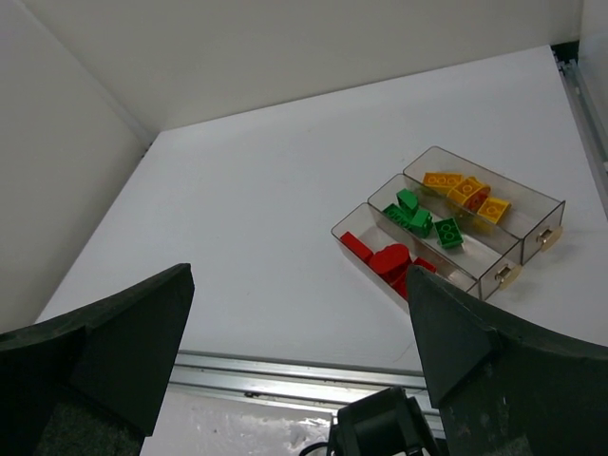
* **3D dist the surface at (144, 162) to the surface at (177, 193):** 10.2 inches
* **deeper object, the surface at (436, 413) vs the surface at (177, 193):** The surface at (177, 193)
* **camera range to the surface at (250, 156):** 36.6 inches
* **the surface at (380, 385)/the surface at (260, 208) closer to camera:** The surface at (380, 385)
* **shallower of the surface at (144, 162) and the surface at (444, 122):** The surface at (444, 122)
